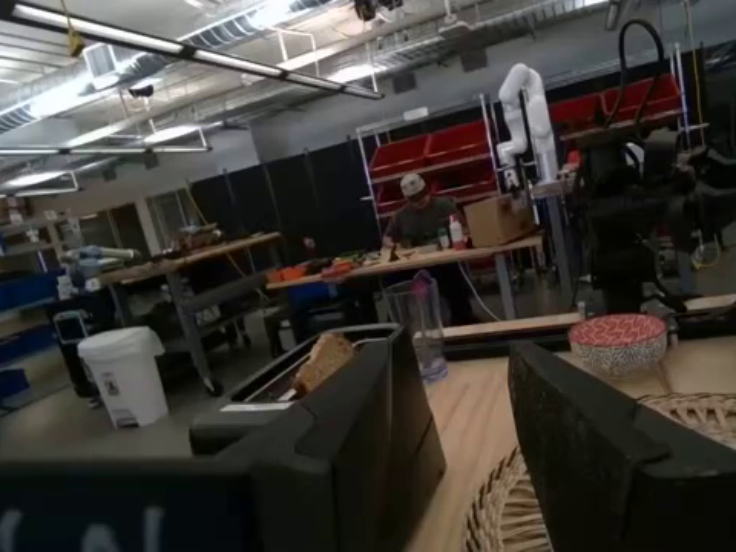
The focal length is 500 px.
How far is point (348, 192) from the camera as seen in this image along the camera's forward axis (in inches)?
191.00

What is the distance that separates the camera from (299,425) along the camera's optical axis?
0.068 meters

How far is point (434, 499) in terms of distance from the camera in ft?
1.515

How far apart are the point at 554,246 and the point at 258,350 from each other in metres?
2.561

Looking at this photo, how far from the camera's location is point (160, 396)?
135.07 inches

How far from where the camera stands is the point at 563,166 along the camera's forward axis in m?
2.661

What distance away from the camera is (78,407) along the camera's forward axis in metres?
4.058

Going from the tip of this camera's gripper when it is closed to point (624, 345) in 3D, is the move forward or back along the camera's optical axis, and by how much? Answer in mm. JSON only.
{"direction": "forward", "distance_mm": 449}

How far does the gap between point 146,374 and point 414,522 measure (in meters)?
3.289

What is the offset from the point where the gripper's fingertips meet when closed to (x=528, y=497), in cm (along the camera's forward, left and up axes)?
(30.8, -11.8, -17.2)

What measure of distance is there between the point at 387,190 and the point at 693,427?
425.5 cm

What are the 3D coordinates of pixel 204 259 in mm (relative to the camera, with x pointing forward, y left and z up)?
(3823, 1206, 119)

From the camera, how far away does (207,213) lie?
5.325m

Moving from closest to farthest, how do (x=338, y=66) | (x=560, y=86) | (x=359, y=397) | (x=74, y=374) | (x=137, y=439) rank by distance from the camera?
(x=359, y=397) → (x=137, y=439) → (x=74, y=374) → (x=560, y=86) → (x=338, y=66)

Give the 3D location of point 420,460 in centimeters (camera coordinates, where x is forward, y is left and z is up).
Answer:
(46.0, -5.0, -17.3)

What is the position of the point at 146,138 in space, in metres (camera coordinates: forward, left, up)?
(5.307, 2.257, 1.407)

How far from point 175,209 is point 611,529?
18.937 feet

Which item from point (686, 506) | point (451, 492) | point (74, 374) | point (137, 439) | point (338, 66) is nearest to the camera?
point (686, 506)

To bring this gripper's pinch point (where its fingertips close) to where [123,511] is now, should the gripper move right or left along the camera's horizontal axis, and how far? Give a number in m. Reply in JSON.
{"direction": "left", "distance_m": 0.037}

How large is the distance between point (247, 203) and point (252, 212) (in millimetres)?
106

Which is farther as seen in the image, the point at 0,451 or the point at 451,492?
the point at 0,451

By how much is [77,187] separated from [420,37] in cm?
386.6

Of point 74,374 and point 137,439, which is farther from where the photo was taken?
point 74,374

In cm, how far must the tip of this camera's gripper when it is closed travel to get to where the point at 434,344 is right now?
63.7

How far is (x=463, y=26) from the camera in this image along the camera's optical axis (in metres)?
4.699

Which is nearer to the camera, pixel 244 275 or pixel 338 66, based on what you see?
pixel 244 275

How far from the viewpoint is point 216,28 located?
166.81 inches
